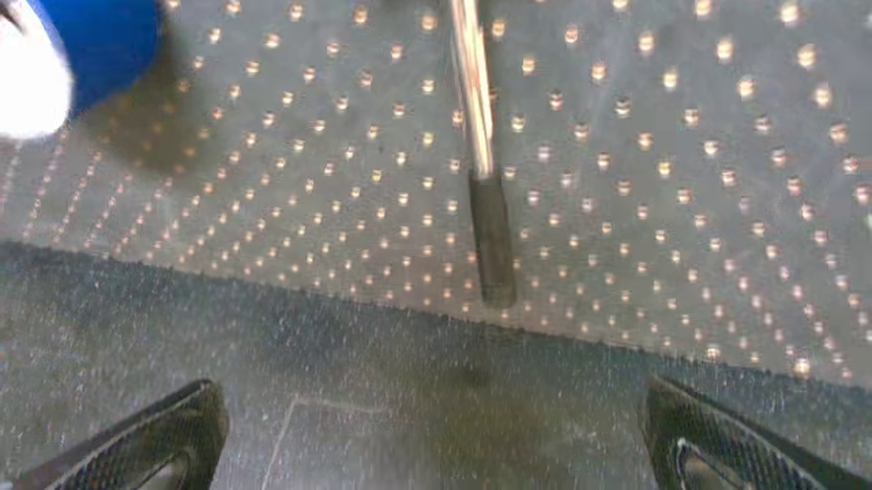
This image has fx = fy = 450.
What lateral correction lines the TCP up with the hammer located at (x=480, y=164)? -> Should be 1.9cm to the right.
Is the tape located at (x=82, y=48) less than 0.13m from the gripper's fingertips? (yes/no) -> no
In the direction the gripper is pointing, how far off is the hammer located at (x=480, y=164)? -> Still 12.4cm.
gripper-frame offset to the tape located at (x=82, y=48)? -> Shift 12.1cm to the left, 6.3cm up and 8.9cm forward.
